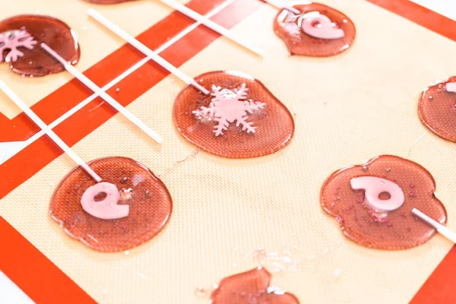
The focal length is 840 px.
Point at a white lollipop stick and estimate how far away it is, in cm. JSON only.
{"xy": [102, 93], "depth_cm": 47.4}
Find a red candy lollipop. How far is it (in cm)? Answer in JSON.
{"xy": [384, 202], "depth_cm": 42.4}
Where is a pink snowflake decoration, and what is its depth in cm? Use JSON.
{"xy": [229, 109], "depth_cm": 46.2}
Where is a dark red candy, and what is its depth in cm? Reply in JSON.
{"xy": [232, 117], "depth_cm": 45.8}
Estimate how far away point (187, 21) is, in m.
0.519
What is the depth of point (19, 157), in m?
0.449
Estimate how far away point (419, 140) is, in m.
0.455
